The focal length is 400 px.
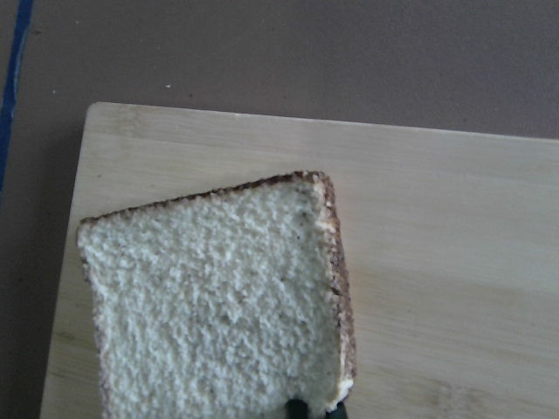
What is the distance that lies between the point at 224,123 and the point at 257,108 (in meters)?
0.019

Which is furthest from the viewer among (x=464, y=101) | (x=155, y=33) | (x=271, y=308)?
(x=155, y=33)

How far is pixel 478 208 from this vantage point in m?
0.151

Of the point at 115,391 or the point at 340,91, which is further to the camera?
the point at 340,91

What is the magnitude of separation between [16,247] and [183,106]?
0.386ft

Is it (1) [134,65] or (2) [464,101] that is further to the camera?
(1) [134,65]

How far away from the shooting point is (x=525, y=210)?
0.484 ft

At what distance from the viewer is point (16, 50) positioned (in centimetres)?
22.5

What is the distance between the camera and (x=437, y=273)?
15.2 centimetres

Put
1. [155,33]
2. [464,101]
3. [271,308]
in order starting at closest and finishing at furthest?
[271,308], [464,101], [155,33]

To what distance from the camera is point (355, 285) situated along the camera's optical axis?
0.159m

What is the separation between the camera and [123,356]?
0.492ft

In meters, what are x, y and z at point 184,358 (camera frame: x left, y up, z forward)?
(0.034, -0.053, 0.143)

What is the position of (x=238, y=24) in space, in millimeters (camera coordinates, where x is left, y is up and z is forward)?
(20, 88, 194)

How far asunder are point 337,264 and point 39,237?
0.164 metres

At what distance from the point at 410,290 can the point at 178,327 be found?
87 millimetres

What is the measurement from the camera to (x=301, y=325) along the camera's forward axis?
0.134m

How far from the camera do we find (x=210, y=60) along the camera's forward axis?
0.196m

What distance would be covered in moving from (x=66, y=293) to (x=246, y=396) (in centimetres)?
10.5

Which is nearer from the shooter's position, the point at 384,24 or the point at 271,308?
the point at 271,308

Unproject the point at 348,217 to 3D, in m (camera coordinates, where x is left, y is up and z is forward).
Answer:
(-0.027, -0.004, 0.162)

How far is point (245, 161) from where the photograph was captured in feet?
0.573

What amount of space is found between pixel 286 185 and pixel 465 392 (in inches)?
3.92
